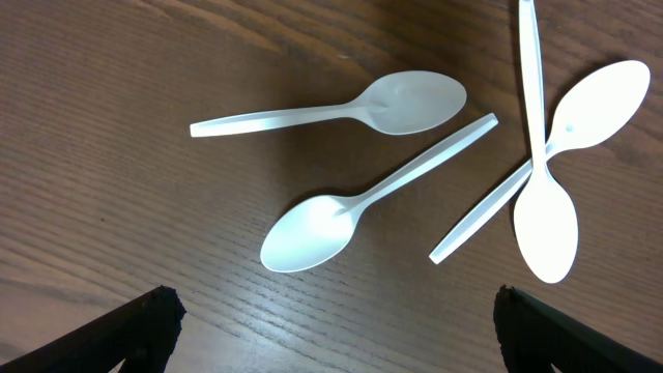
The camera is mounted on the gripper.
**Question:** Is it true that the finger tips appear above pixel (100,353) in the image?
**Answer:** Yes

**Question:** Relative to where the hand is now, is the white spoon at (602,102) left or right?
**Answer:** Right

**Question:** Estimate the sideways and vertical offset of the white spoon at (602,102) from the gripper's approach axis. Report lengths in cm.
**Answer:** 16 cm right; 3 cm up

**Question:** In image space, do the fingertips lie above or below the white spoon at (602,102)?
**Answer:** Below

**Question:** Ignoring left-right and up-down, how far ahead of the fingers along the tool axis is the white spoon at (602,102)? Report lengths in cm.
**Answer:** Roughly 13 cm

